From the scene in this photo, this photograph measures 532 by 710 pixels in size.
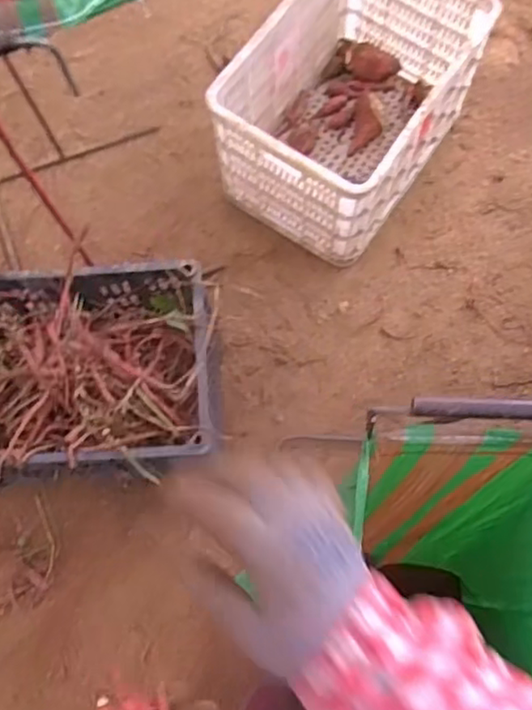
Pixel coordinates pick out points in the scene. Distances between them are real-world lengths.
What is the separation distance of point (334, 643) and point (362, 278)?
3.883ft

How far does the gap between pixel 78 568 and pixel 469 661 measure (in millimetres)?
1088

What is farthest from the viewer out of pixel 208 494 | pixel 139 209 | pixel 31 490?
pixel 139 209

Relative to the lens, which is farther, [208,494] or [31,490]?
[31,490]

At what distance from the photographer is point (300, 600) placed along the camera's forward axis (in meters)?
0.31

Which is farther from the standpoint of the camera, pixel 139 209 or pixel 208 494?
pixel 139 209

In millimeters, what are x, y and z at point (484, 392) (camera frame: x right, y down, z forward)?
(463, 80, 1337)

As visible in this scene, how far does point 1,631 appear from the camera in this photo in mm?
1227

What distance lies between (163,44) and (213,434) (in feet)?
3.50

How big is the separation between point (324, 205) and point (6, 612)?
1.00 meters

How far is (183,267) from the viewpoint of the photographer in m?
1.13

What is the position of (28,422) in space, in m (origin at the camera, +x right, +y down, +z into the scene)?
(-0.406, 0.117, 1.122)

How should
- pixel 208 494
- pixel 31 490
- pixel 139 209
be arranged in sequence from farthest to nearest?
pixel 139 209 → pixel 31 490 → pixel 208 494

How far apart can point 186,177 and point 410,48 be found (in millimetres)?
588

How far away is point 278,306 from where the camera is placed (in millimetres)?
1417

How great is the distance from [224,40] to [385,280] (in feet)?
2.37

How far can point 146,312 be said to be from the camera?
123.7 cm

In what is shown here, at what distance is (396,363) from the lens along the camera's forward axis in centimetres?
136.7

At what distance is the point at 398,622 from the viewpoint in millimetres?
315

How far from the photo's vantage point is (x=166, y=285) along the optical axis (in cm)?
120.4

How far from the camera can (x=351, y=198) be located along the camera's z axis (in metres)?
1.19

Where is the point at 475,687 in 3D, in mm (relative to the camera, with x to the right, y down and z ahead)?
(101, 161, 296)

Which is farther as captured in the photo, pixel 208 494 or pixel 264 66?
pixel 264 66
